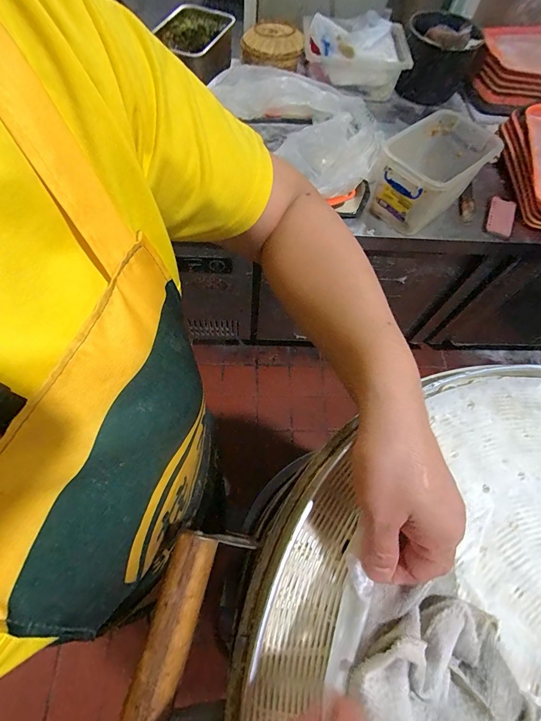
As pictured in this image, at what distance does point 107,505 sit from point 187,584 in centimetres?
7.8

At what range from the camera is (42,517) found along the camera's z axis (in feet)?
0.578

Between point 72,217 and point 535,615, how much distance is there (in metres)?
0.402

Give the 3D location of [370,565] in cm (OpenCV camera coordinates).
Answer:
(6.5, 13.2, 21.7)

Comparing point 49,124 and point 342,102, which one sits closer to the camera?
point 49,124

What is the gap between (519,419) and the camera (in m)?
0.307

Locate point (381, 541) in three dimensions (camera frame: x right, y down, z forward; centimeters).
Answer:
(6.7, 10.9, 20.2)

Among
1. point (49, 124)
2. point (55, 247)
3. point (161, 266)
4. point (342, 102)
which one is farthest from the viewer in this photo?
point (342, 102)

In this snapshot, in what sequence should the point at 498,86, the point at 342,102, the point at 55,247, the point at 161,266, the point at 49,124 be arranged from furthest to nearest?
the point at 498,86, the point at 342,102, the point at 161,266, the point at 55,247, the point at 49,124

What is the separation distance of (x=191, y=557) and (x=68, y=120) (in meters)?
0.266

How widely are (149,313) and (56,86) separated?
0.392ft

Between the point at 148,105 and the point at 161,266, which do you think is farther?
the point at 161,266

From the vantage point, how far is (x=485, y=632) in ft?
0.753

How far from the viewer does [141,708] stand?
0.657 ft

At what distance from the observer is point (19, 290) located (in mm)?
167

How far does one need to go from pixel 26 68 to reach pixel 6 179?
0.049m

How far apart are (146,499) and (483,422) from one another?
290 millimetres

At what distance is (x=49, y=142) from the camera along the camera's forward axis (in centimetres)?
15.8

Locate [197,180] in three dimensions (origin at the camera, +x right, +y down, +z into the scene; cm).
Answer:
(-4.9, -12.0, 22.5)

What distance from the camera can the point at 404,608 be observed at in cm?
22.0

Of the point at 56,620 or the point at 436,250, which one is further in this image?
the point at 436,250

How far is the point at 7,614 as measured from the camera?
15.9 centimetres

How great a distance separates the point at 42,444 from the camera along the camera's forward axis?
0.576 ft
